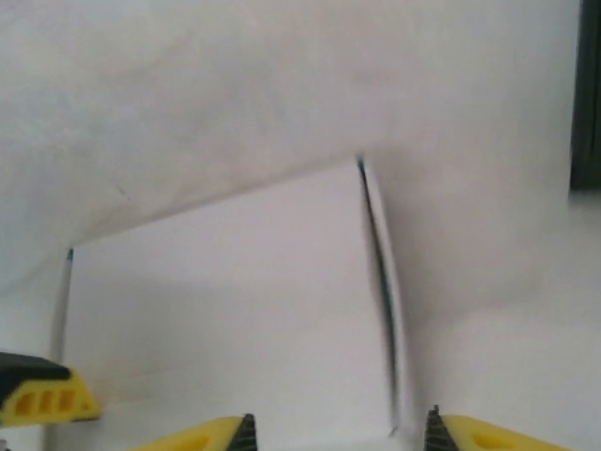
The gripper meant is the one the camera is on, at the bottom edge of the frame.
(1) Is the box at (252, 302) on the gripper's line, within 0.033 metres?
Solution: No.
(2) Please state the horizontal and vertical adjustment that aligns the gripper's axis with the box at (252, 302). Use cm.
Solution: 4.2 centimetres to the left and 6.5 centimetres down.
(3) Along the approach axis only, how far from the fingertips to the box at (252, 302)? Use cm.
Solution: 15.1 centimetres.
